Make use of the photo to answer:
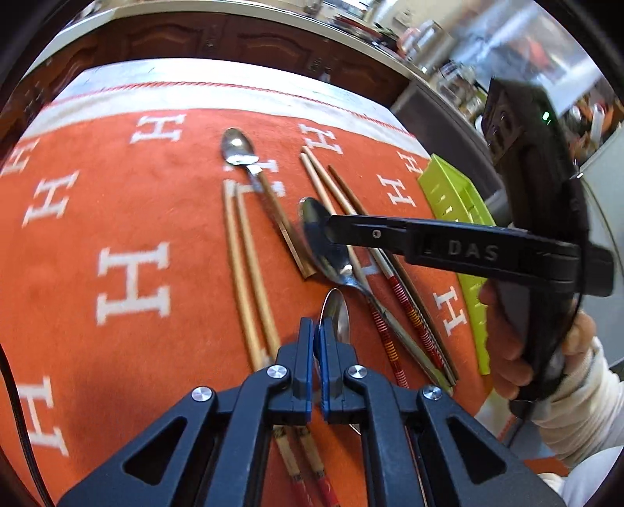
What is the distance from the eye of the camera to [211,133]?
18.0 centimetres

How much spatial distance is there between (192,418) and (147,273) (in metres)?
0.091

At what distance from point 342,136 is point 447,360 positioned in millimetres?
277

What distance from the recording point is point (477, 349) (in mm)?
204

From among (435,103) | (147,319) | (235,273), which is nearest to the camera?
(147,319)

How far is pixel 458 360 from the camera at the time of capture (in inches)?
7.37

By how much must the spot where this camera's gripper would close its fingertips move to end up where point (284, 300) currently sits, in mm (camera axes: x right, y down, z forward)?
(-15, -13, 12)

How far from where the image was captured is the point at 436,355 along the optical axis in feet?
0.555

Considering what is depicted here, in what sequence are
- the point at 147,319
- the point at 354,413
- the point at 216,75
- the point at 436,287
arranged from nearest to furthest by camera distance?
the point at 354,413
the point at 147,319
the point at 436,287
the point at 216,75

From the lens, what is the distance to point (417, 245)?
9.8 centimetres

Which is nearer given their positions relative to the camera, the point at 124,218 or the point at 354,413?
the point at 354,413

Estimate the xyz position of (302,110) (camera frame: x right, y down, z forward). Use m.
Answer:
(-0.010, -0.199, 0.264)

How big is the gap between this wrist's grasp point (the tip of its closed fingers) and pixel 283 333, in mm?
16

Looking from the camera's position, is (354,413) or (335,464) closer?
(354,413)

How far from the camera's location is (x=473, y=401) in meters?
0.172

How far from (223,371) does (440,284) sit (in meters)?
0.214

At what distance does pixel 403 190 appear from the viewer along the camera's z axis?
27.4 cm

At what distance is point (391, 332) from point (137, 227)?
0.187 meters

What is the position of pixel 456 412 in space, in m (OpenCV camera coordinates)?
(0.045, 0.045, 0.053)

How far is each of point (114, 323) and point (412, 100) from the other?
1057 millimetres

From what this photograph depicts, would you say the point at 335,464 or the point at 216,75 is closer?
the point at 335,464

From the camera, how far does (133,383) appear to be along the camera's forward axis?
0.084 m

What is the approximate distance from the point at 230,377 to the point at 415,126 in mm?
972

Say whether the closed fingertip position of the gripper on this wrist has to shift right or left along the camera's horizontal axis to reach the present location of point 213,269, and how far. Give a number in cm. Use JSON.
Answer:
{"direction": "left", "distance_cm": 5.6}

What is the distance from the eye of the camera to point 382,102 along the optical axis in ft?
2.712

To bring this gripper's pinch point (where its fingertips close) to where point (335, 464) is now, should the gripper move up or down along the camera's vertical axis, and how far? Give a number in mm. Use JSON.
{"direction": "down", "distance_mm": 84}

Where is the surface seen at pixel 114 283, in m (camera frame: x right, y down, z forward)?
(-0.108, 0.010, 0.100)
